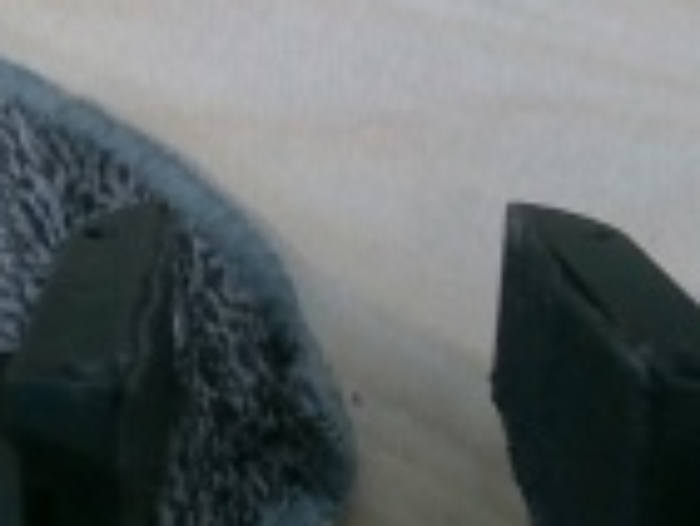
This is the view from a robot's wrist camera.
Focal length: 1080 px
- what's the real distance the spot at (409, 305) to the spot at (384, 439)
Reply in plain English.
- approx 16 mm
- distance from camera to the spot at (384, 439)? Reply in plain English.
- It's 121 mm away.
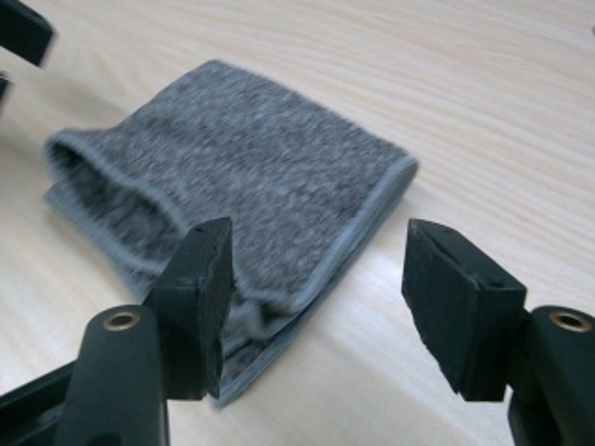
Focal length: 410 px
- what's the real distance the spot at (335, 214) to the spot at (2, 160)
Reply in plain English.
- approx 209 mm
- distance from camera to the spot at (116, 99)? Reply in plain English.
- It's 274 mm away.
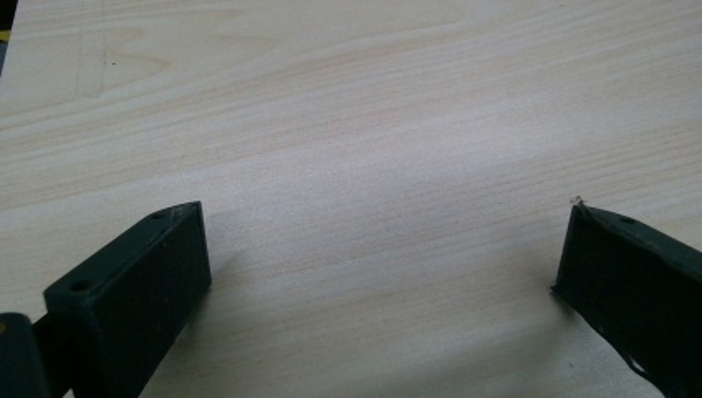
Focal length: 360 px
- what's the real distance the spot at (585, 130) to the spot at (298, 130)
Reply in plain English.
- approx 98 mm
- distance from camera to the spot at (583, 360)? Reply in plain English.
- It's 90 mm away.
